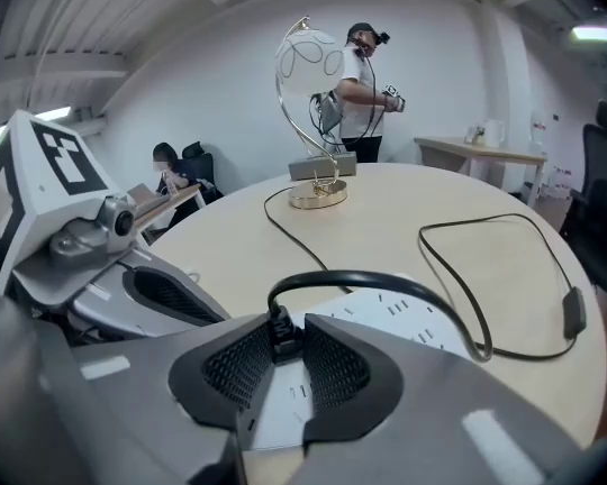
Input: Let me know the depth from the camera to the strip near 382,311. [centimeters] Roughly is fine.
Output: 12 centimeters.
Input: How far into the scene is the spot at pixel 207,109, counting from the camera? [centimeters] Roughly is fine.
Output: 143 centimeters.
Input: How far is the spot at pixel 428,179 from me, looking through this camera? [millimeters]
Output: 401 millimeters.
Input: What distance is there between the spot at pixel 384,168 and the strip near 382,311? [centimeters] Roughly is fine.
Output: 58 centimeters.
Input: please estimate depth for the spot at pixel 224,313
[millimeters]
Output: 113 millimeters.
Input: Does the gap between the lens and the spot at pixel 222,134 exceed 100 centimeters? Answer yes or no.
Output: Yes.
